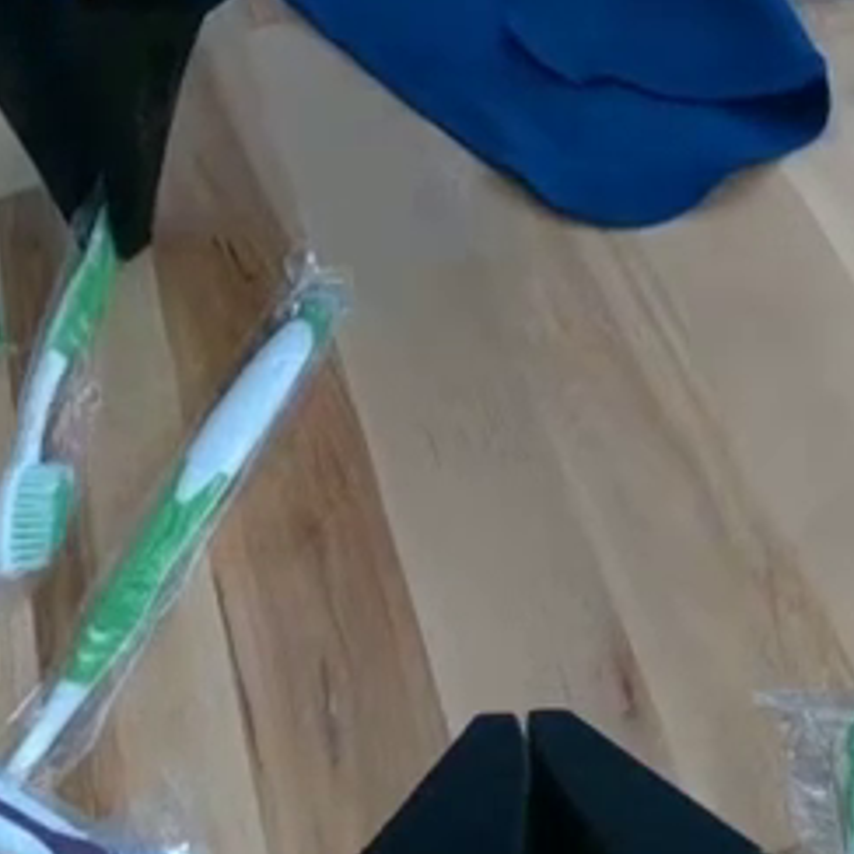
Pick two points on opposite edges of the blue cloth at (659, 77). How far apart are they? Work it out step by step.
True span ≈ 13.1 cm
Edges: (376, 77), (824, 77)
Span in the image = 824 - 376 = 448 px
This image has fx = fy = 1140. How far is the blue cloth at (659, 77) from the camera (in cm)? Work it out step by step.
Depth = focal length * true span / span in the image = 1140 * 13.1 / 448 = 33.3 cm
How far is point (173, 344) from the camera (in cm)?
30.3
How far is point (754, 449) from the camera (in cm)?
27.0
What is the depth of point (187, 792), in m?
0.240
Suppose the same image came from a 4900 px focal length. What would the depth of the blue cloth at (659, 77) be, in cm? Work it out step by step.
Depth = focal length * true span / span in the image = 4900 * 13.1 / 448 = 143.3 cm
